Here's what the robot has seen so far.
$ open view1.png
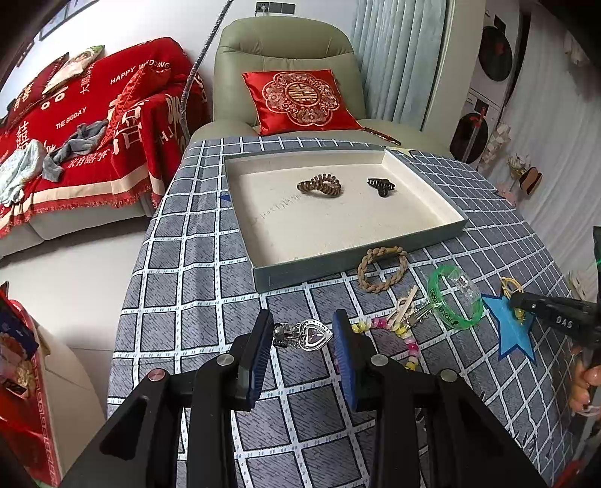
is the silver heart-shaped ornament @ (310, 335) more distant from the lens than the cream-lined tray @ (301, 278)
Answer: no
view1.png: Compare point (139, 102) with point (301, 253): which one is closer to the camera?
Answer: point (301, 253)
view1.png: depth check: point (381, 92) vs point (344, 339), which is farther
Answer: point (381, 92)
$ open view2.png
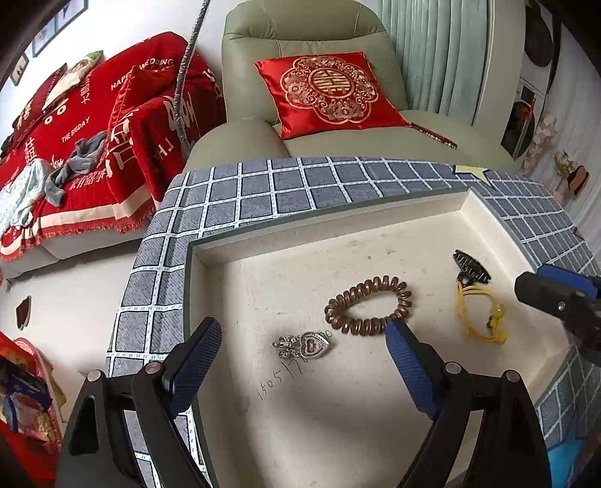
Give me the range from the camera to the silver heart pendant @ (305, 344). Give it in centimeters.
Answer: 14.1 cm
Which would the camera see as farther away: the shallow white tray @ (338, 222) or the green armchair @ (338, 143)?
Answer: the green armchair
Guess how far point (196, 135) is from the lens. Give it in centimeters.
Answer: 81.0 cm
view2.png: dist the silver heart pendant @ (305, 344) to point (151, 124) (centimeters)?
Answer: 67.6 cm
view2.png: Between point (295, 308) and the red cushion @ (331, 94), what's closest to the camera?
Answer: point (295, 308)
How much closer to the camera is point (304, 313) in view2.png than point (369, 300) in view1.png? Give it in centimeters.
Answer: 4.3 cm
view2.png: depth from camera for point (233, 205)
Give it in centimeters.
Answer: 24.3 cm
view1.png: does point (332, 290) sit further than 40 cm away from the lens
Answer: no
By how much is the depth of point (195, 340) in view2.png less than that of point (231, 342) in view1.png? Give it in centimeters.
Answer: 8.1 cm
